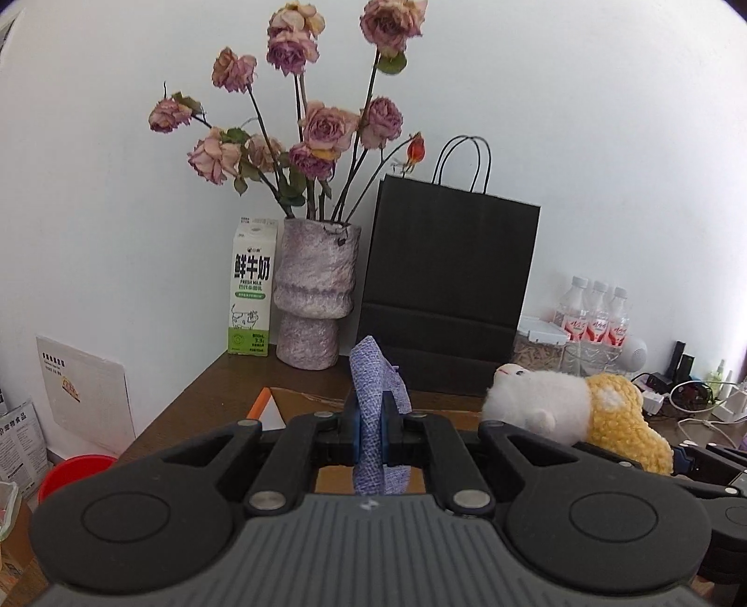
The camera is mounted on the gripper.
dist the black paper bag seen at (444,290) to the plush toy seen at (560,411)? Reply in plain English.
The distance from the black paper bag to the plush toy is 0.377 meters.
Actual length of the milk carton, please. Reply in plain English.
Judging from the image, the milk carton is about 0.236 meters long.
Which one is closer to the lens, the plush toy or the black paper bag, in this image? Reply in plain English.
The plush toy and the black paper bag differ in depth, and the closer of them is the plush toy.
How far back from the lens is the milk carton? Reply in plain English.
The distance between the lens and the milk carton is 0.556 meters.
